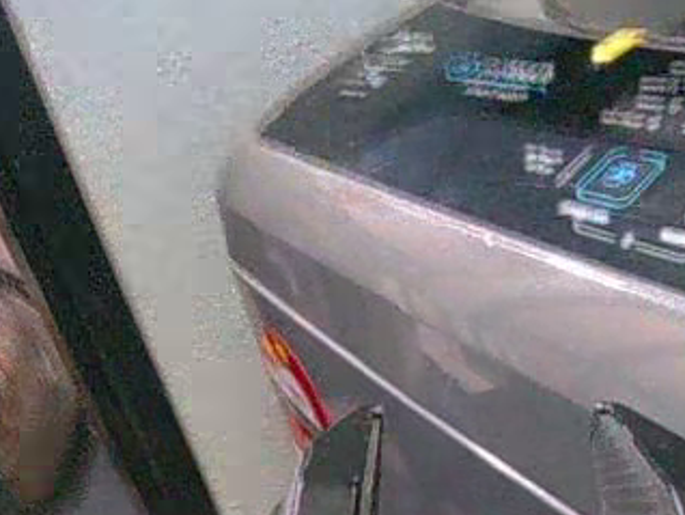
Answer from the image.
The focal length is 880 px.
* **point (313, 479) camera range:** 8.8 centimeters.
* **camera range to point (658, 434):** 10.0 centimeters.
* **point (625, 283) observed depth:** 17.3 centimeters.
